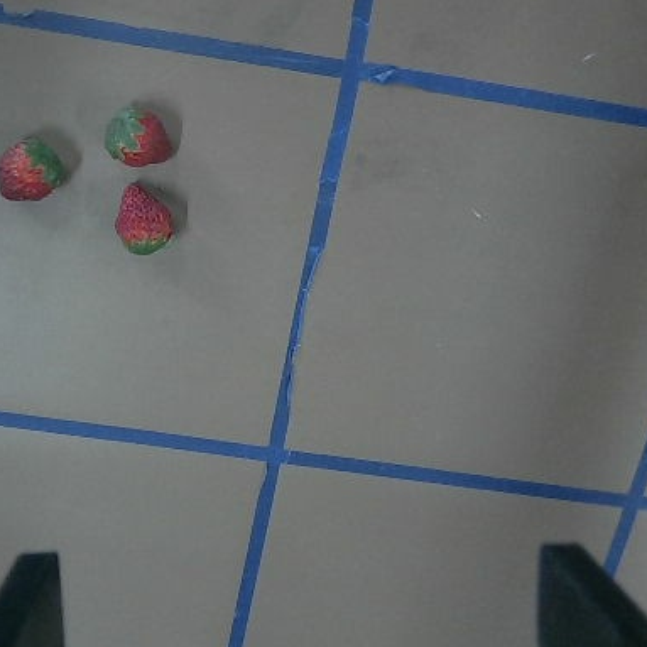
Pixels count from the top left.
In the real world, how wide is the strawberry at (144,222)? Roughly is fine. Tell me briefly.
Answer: Best guess: 3 cm.
